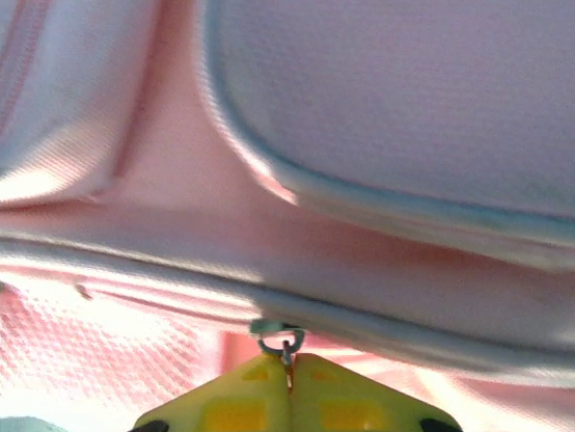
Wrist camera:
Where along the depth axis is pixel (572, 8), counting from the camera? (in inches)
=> 2.9
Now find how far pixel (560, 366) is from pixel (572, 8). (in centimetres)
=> 6.7
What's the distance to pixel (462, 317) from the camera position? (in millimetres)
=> 82
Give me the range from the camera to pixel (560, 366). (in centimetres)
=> 7.9
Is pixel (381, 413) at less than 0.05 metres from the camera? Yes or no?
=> no
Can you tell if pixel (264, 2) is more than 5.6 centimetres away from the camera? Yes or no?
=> yes
